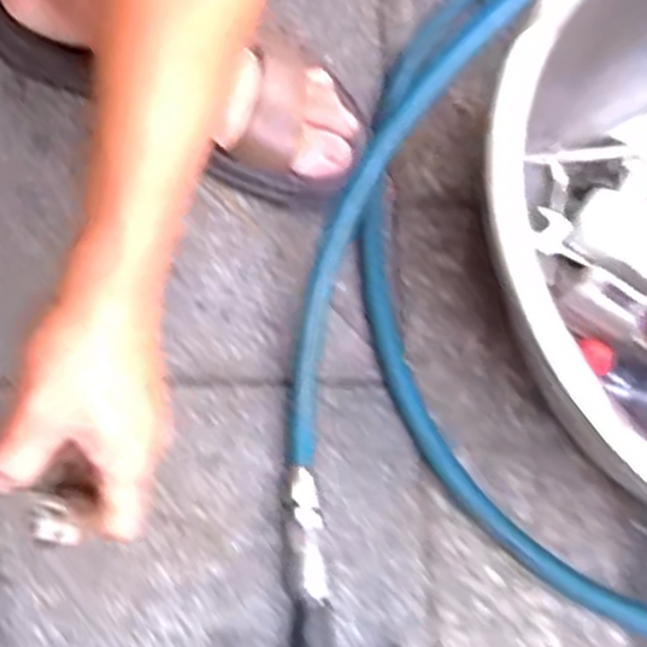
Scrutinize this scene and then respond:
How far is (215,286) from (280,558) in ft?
0.562

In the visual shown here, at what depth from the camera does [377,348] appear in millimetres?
572

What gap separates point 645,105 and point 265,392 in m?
0.336

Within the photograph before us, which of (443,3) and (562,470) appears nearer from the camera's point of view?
(562,470)

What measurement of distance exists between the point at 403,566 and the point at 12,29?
0.410m

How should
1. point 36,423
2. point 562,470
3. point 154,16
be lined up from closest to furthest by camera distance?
point 154,16, point 36,423, point 562,470

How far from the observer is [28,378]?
391mm

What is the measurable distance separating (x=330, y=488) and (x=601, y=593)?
0.514 ft

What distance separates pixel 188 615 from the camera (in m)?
0.504

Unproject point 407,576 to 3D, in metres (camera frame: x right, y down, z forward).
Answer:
(0.047, 0.147, 0.532)

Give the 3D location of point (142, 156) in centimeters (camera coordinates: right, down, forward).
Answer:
(-7.6, -7.0, 37.5)

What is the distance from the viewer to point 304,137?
55.8cm

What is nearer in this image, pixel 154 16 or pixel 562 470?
pixel 154 16

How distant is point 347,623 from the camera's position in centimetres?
51.6

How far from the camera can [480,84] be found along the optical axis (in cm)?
64.9

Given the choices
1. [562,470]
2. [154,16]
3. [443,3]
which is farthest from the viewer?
[443,3]

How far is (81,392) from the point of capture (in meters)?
0.398

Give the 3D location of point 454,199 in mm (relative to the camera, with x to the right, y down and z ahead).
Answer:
(85, -82, 625)

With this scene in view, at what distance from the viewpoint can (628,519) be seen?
0.571m

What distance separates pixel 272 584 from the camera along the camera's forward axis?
517mm

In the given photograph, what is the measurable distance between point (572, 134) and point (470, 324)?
146mm

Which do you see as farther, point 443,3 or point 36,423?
point 443,3

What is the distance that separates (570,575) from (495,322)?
162 mm
